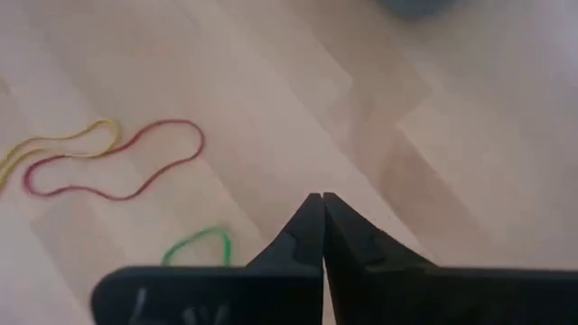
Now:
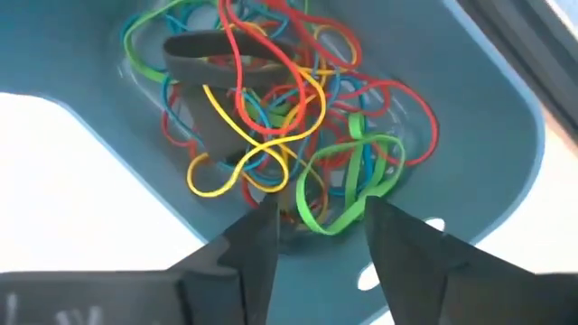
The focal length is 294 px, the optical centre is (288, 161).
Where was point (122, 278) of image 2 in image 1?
on the gripper
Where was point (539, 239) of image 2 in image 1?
out of view
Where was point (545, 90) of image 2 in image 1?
out of view
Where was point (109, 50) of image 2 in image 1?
out of view
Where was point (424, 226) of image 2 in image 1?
on the gripper
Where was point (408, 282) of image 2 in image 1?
on the gripper
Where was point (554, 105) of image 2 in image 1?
out of view
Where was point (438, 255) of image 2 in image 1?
on the gripper
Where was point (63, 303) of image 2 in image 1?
on the gripper
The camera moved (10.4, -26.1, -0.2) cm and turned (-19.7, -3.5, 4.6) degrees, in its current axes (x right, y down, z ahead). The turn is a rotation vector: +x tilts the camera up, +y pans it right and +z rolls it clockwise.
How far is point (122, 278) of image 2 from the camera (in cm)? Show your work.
Same point in image 1: it moves with the camera, so can't triangulate
Depth by eye ~ 3.4 cm
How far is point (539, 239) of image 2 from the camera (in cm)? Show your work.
Same point in image 1: out of view, so can't triangulate
Depth by eye ~ 18.3 cm
